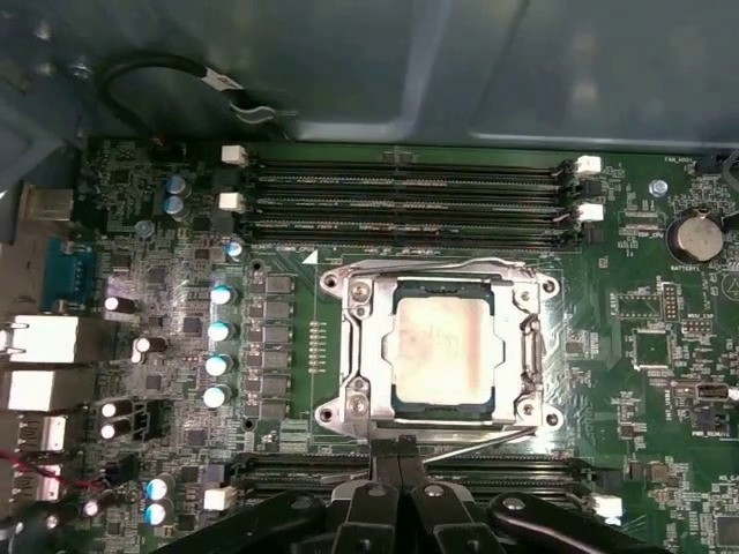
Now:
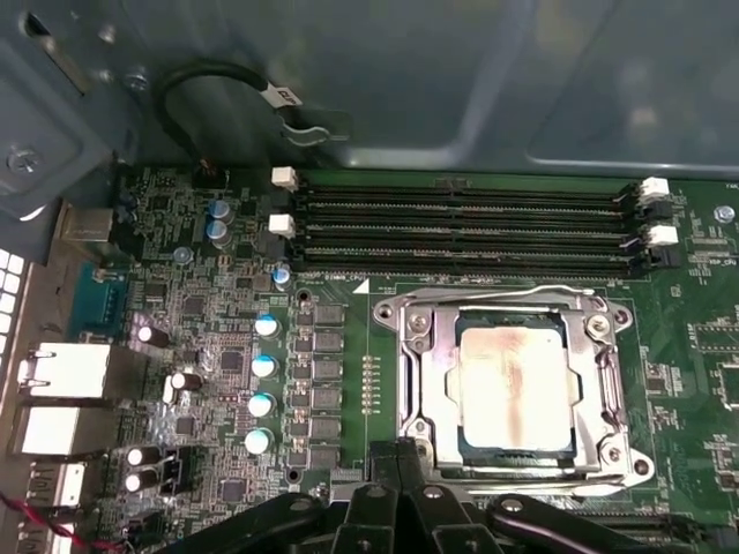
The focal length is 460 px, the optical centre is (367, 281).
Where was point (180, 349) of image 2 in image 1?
[146, 315]
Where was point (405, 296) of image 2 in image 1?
[350, 266]
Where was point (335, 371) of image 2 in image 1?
[284, 335]
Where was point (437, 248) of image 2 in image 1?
[381, 221]
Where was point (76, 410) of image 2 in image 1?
[52, 373]
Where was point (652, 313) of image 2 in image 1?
[579, 283]
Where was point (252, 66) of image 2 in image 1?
[191, 54]
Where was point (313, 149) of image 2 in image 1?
[264, 124]
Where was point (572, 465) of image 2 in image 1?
[490, 418]
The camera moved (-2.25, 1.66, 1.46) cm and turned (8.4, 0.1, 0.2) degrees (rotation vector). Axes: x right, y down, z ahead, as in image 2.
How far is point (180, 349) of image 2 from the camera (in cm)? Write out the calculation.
Match in image 1: (146, 315)
Lens distortion: small
Corrected for the turn = (146, 315) rotated by (-8.4, -0.1, -0.2) degrees = (140, 385)
Parallax in x = 140 - 180 = -40 px
Pixels from centre = 140 - 367 = -227 px
Depth = (focal length * move right - pixels from centre * move ahead) / parallax = (460 * (-2.25) - (-227) * 1.46) / (-40) = (-1035 - (-331.42)) / (-40) = -703.58 / (-40) = 17.6 cm
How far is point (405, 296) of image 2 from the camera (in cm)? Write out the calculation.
Match in image 1: (350, 266)
Lens distortion: small
Corrected for the turn = (350, 266) rotated by (-8.4, -0.1, -0.2) degrees = (349, 334)
Parallax in x = 349 - 405 = -56 px
Pixels from centre = 349 - 367 = -18 px
Depth = (focal length * move right - pixels from centre * move ahead) / parallax = (460 * (-2.25) - (-18) * 1.46) / (-56) = (-1035 - (-26.28)) / (-56) = -1008.72 / (-56) = 18.0 cm
